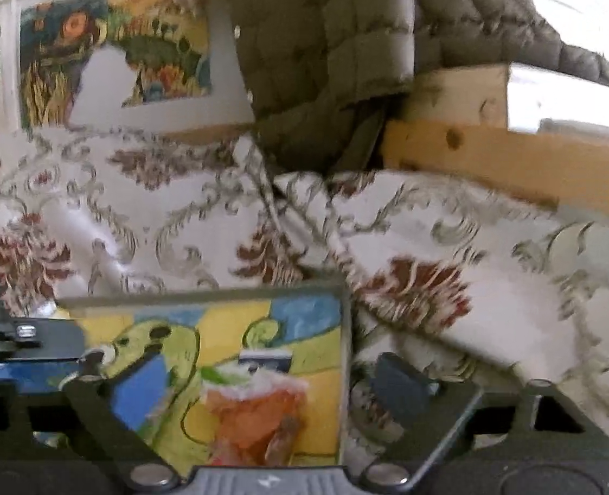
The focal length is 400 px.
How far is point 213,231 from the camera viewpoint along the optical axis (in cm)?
54.4

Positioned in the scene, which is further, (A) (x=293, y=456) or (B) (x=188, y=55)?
(B) (x=188, y=55)

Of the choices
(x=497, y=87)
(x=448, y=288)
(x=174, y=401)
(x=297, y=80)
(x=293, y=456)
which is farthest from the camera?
(x=297, y=80)

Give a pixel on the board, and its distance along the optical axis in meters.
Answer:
(222, 323), 0.379 meters

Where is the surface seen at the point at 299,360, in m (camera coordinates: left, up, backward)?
(0.003, -0.093, -0.322)

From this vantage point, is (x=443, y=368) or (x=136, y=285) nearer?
(x=443, y=368)

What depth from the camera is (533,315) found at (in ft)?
0.61

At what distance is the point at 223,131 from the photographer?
979 mm

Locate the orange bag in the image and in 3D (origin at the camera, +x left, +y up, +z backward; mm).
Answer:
[260,418], at (25, -102, -225)

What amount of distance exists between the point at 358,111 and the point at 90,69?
749 mm

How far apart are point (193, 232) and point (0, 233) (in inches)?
11.93

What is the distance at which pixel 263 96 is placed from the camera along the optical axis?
2.417ft

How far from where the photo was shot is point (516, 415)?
70 millimetres

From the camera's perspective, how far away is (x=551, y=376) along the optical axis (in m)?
0.14

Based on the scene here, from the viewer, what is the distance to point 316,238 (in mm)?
469

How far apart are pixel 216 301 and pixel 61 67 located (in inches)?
34.70

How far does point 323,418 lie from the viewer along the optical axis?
10.05 inches

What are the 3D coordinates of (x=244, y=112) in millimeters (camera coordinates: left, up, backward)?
(156, 363, -1032)

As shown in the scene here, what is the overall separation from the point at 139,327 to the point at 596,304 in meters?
0.41
